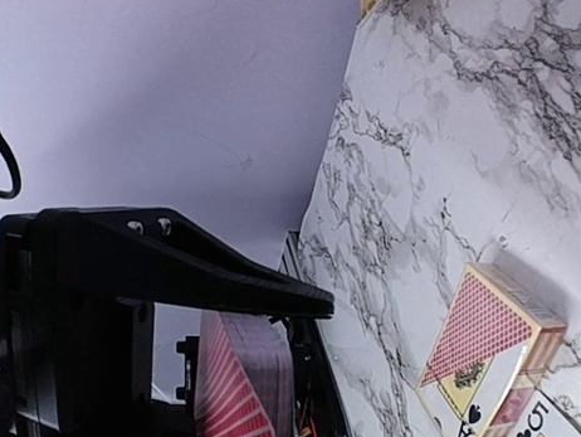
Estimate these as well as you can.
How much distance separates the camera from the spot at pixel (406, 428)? The depth is 11.1 inches.
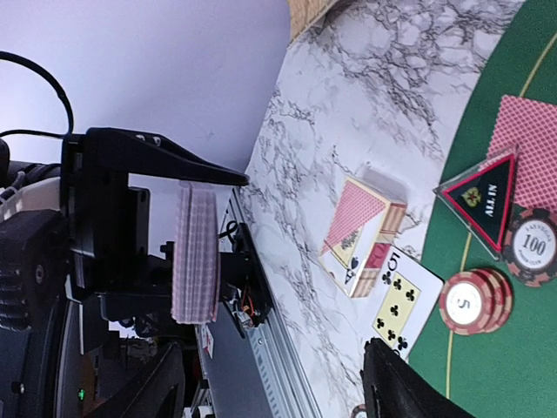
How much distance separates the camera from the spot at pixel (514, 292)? The depth is 5.1 inches.
